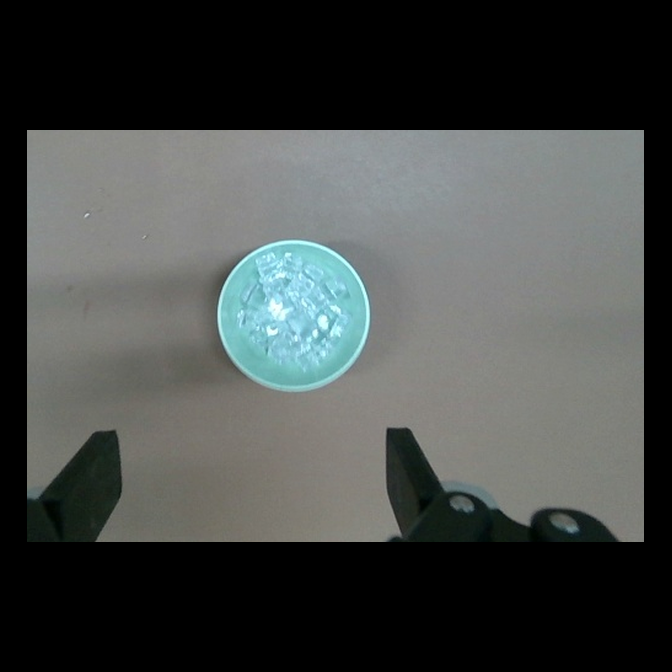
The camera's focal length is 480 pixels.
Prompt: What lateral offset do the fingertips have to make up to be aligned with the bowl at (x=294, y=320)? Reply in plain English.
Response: 2.3 centimeters to the right, roughly.

